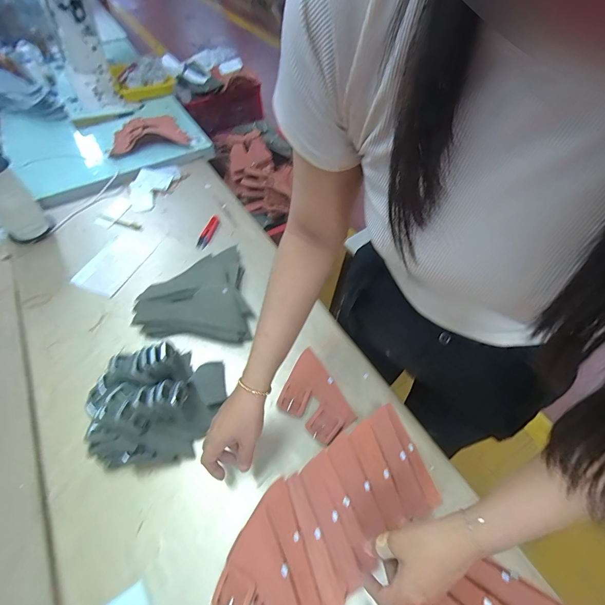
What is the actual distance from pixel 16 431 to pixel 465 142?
0.78 metres

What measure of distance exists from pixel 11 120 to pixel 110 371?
3.266 ft

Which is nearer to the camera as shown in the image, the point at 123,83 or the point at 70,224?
the point at 70,224

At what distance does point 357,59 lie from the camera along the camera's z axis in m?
0.20

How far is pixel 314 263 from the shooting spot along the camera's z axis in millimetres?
411

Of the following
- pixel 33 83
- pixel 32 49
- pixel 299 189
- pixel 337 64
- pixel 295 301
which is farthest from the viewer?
pixel 32 49

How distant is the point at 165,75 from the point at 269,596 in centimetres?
143.0

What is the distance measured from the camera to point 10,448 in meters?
0.57

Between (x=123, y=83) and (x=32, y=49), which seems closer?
(x=123, y=83)

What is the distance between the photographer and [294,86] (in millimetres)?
242

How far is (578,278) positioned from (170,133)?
108.7cm

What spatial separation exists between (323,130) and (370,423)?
16.26 inches

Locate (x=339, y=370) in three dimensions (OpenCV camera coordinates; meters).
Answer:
(0.064, 0.118, 0.570)

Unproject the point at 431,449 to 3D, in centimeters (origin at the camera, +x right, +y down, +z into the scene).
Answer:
(19.4, 22.0, 49.3)

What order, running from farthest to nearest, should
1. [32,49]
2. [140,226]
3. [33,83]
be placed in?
1. [32,49]
2. [33,83]
3. [140,226]

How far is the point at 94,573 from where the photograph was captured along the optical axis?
423mm

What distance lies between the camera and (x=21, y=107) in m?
1.01

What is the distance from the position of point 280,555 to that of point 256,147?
106.3cm

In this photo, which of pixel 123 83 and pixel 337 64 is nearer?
pixel 337 64

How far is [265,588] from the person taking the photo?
0.39 m

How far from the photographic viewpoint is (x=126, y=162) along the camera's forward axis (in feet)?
2.95

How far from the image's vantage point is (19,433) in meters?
0.58

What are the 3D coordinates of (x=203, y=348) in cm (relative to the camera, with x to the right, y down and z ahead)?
(-18.1, 8.5, 59.8)
